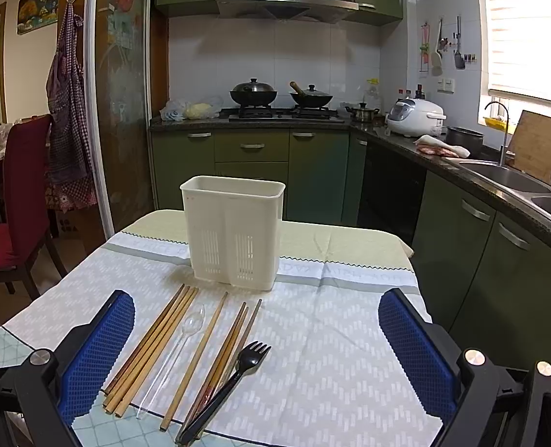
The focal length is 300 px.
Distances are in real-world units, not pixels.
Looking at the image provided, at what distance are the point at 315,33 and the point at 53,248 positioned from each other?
7.730ft

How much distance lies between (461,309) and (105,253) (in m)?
1.033

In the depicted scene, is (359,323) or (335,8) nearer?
(359,323)

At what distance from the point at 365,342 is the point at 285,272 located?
0.189 meters

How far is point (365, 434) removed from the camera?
23.8 centimetres

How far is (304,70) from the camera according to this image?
2.126 m

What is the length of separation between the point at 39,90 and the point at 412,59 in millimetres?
3120

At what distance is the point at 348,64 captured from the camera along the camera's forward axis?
2.141 metres

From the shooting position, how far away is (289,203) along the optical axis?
2.018m

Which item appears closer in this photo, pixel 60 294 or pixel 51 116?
pixel 60 294

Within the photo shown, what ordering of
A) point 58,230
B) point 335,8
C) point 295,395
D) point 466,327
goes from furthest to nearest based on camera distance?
1. point 58,230
2. point 335,8
3. point 466,327
4. point 295,395

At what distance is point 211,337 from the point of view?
36.0 centimetres

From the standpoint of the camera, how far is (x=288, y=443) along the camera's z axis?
232 millimetres

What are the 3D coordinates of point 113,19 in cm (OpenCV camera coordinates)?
(-73.7, -95.1, 100.0)

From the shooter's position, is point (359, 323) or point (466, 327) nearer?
point (359, 323)

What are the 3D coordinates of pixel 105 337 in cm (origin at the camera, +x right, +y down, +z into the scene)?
(-5.6, 3.9, 8.4)

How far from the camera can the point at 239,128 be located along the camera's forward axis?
1753 millimetres

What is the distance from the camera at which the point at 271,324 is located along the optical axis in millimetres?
388

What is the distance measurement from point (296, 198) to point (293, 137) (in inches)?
16.40

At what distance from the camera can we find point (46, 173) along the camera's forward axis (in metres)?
1.200

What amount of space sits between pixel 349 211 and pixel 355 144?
442mm

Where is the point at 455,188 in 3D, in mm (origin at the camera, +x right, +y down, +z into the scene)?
(609, -111, 870)

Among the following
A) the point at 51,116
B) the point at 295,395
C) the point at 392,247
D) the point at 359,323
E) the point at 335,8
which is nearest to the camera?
the point at 295,395
